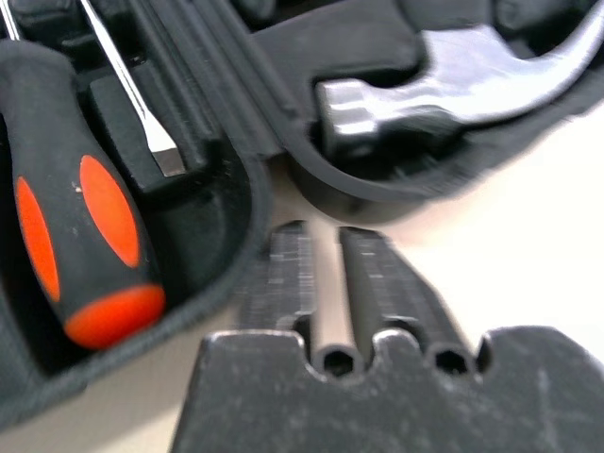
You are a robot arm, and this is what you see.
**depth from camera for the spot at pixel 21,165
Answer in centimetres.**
That's 9.1 centimetres.

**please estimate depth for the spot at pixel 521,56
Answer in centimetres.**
Roughly 12.6 centimetres from the viewpoint.

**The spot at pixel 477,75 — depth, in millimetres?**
113 millimetres from the camera.

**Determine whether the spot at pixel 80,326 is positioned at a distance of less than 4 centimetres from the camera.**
no

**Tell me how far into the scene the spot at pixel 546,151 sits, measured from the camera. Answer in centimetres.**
That's 13.4 centimetres.

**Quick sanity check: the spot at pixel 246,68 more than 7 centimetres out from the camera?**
yes

